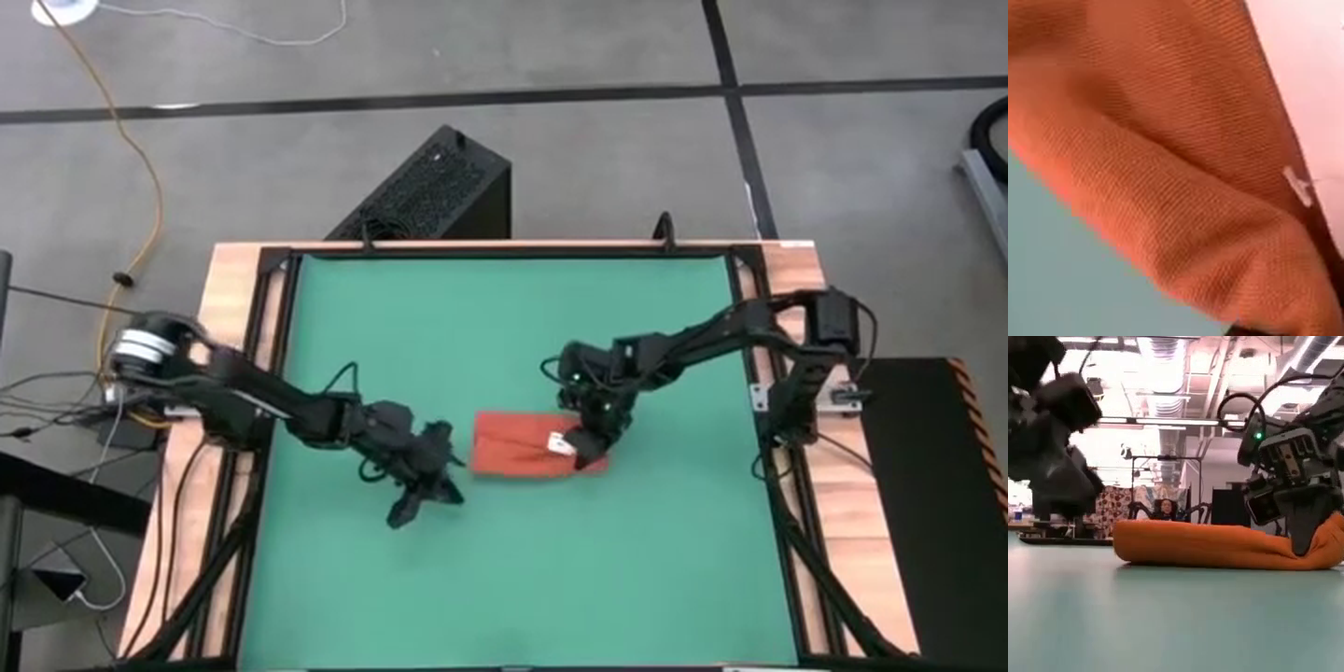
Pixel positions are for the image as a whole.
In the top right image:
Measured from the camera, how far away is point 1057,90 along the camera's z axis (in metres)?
0.106

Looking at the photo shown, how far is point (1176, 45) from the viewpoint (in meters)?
0.104

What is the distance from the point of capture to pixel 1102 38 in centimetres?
10.9

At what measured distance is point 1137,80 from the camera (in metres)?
0.106

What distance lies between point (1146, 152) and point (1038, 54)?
2.9 cm

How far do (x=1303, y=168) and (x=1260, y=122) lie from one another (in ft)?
0.035

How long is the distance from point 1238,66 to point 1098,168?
0.029 meters

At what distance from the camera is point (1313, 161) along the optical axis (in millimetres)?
97

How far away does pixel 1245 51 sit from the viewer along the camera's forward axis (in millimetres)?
101

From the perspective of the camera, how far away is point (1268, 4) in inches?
3.79

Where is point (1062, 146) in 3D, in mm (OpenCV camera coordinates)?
(-18, -3, 100)

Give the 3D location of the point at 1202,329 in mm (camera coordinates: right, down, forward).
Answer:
(7, 39, 143)

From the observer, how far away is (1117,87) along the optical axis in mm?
107

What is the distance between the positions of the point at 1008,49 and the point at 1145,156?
0.113 ft

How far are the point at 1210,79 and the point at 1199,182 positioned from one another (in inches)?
0.76

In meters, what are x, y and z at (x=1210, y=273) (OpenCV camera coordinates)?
(0.005, 0.015, 0.087)

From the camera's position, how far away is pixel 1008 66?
4.34 inches

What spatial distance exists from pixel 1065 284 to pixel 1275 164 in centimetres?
11.4
